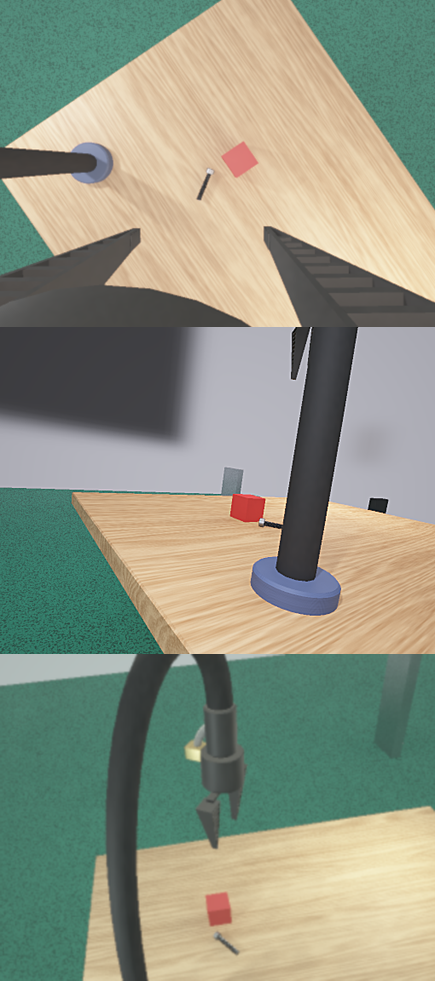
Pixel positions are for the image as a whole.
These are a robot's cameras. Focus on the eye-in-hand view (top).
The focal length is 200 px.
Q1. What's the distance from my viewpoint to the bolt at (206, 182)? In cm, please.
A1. 44.6cm

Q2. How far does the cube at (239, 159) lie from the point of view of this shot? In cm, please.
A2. 40.7cm

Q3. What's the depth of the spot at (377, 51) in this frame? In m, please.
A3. 1.145m

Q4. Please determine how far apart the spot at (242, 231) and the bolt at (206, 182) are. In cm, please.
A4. 13.8cm

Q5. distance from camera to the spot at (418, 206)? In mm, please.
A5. 456mm

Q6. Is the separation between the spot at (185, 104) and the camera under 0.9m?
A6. yes

